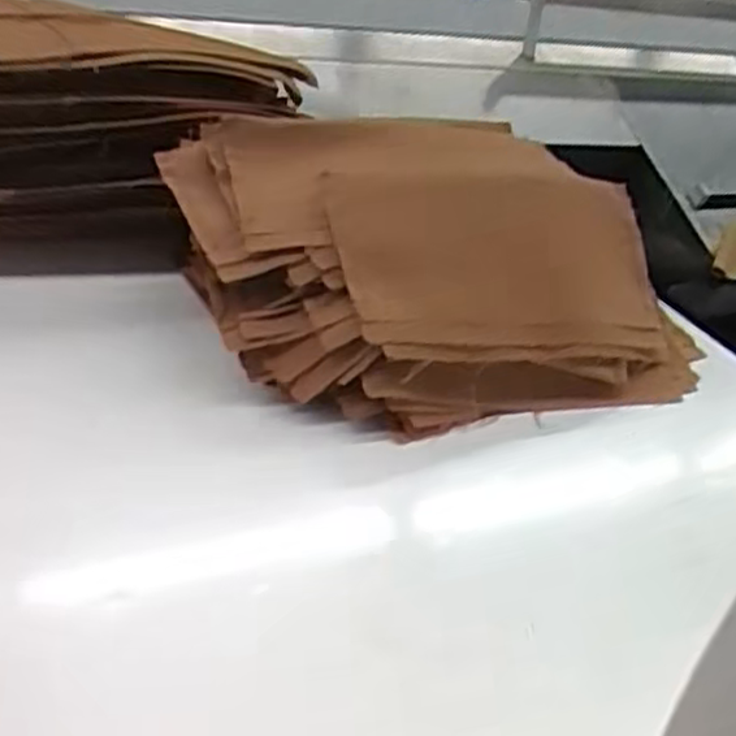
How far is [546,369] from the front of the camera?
0.49m

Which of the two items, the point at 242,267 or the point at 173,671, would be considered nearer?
the point at 242,267

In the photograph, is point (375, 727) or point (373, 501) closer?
point (373, 501)

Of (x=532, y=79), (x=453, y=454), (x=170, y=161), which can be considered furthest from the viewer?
(x=532, y=79)

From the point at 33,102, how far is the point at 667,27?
0.98m

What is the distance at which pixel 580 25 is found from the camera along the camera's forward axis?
115.7 cm

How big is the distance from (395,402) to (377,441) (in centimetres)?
2.3

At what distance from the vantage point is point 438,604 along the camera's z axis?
1.685 feet

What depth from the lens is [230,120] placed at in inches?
20.64

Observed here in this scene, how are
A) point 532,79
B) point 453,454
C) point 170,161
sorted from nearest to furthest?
point 453,454, point 170,161, point 532,79

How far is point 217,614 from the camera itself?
53.4 centimetres

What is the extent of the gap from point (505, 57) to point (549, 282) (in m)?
0.69

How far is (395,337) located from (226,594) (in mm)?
198

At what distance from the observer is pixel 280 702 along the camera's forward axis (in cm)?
54.7

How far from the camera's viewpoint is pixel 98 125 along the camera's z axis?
54.6 centimetres

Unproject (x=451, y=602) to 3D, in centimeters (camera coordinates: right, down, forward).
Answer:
(4.9, 13.7, 51.3)

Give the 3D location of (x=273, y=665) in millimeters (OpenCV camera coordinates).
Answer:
(-58, 182, 541)

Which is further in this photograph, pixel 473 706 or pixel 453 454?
pixel 473 706

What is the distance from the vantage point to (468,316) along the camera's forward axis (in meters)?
0.46

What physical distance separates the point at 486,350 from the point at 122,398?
0.19 m

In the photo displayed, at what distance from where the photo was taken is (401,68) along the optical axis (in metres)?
1.03

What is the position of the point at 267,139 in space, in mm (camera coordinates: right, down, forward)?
(-58, -132, 517)

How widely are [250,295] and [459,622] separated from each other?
0.745ft
